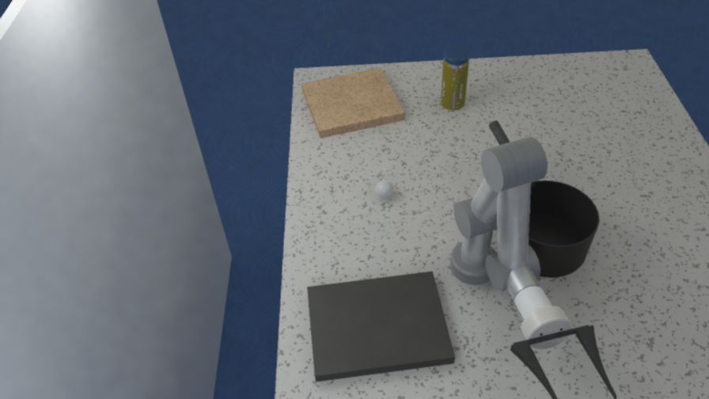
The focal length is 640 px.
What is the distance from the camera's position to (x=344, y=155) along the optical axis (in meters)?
1.47

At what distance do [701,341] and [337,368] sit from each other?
630 mm

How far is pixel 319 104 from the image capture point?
156.5 centimetres

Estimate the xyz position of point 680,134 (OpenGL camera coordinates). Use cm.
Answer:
(75.4, 14.9, -146.8)

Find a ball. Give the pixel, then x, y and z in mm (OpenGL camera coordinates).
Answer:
(384, 189), at (64, 21, -1340)

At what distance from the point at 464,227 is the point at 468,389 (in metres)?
0.27

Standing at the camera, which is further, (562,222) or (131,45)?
(131,45)

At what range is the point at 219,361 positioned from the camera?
2017 millimetres

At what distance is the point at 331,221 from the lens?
52.35 inches

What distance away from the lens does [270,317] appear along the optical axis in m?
2.12

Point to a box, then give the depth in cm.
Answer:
(377,326), 112.2 cm

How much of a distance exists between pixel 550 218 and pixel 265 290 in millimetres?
1178

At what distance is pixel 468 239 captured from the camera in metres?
1.15

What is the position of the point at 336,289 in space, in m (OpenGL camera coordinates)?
(-0.033, -0.167, -1.182)

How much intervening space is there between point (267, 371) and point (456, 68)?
111.0 centimetres

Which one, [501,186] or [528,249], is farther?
[528,249]

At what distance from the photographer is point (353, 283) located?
3.900 feet

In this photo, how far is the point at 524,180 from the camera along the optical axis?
92.9 centimetres

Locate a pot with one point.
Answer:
[558, 222]

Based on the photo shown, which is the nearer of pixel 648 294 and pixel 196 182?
pixel 648 294
